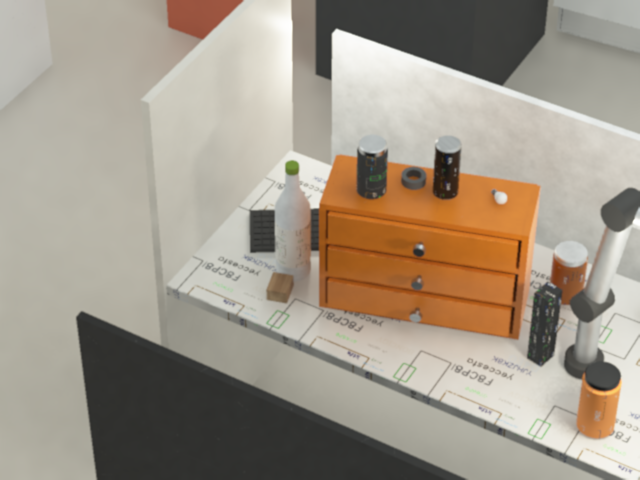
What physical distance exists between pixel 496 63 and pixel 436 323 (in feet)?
5.505

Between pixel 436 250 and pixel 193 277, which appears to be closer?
pixel 436 250

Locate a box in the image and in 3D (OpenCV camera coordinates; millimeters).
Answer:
(544, 324), at (455, 171, 3736)

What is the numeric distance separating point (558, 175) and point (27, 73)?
1.906 m

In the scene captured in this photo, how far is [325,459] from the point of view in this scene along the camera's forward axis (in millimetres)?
3578

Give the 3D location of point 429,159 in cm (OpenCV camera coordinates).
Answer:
(26.4, -19.4, 444.3)

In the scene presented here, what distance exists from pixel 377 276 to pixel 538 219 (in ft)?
2.256

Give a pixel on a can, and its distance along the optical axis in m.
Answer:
(447, 167), 3.688 m

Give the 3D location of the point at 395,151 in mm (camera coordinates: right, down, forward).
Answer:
(184, -215, 4487)

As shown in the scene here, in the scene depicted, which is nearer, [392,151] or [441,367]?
[441,367]

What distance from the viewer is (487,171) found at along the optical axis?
4367mm

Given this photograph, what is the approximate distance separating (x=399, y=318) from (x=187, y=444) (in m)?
0.519

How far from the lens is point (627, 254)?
14.095ft

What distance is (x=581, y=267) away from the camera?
3.878 meters

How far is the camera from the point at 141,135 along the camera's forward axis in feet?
17.535

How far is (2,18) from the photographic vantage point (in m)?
5.266

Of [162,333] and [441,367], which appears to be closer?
[441,367]

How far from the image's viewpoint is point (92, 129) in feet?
17.600

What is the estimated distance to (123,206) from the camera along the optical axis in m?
5.120
